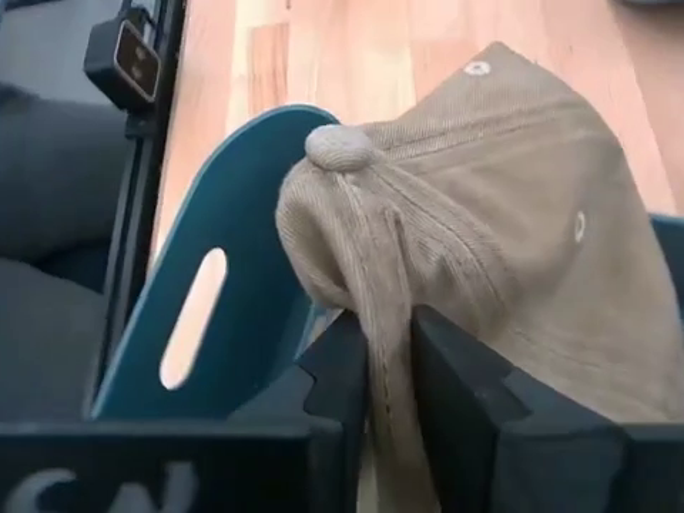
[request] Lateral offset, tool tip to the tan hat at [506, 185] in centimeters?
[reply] Right 2.9 centimetres
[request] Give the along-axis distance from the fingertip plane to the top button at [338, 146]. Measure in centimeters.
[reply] 0.6 centimetres
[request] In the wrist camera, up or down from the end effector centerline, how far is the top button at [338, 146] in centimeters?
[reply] Up 4.2 centimetres
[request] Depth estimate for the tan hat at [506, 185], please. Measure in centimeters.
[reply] 11.4 centimetres
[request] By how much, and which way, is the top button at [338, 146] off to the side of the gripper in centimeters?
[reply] Left 1.2 centimetres
